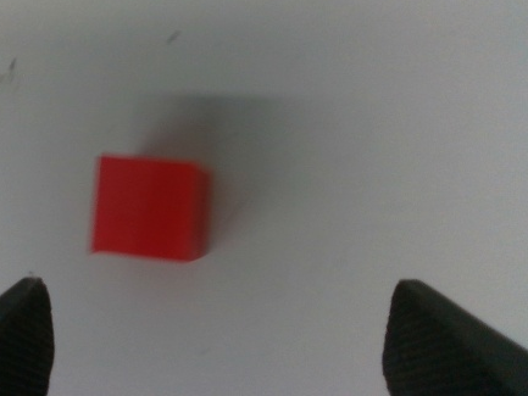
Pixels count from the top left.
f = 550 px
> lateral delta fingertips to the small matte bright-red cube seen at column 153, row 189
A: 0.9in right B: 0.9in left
B
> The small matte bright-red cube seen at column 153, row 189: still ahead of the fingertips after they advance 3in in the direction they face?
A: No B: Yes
B
